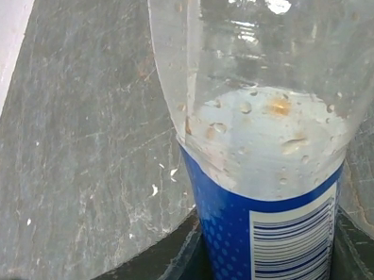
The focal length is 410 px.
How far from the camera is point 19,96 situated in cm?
62.3

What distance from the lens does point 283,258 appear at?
9.1 centimetres

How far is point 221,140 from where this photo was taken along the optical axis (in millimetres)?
87

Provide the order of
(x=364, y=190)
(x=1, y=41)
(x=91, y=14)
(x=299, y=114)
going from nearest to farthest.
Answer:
1. (x=299, y=114)
2. (x=364, y=190)
3. (x=91, y=14)
4. (x=1, y=41)

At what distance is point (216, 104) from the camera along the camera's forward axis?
87 mm

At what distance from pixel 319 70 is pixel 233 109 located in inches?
0.82

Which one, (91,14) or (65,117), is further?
(91,14)

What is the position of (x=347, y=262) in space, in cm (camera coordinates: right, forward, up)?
(3.5, 8.3, -2.7)

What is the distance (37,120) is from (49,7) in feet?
0.606

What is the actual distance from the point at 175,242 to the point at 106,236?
0.313m

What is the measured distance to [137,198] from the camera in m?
0.387

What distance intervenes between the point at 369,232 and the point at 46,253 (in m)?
0.348

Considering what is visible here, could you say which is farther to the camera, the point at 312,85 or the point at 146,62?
the point at 146,62

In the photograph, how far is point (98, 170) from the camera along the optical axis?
44.2cm

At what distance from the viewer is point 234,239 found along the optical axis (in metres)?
0.092

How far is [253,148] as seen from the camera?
3.37 inches

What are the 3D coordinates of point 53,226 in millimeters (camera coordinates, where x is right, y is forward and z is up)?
(-137, 466, -92)

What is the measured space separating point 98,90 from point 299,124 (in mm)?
423

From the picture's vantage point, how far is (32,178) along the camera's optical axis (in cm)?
53.0

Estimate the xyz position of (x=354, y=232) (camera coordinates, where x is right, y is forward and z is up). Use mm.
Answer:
(44, 101, -25)

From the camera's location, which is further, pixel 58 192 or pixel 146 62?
pixel 58 192

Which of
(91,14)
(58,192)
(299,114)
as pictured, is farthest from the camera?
(91,14)

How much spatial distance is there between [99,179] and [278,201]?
366 mm
